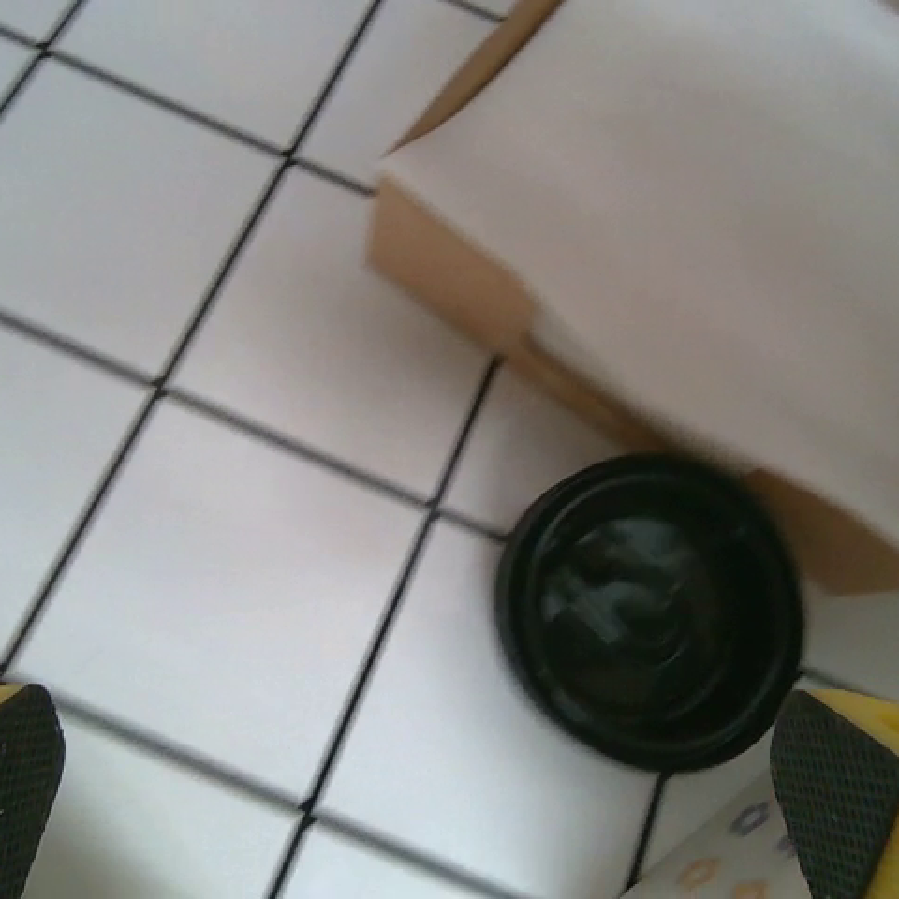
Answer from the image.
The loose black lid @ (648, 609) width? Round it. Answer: My estimate is 9 cm.
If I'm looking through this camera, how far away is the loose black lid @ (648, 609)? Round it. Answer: 23 cm, roughly.
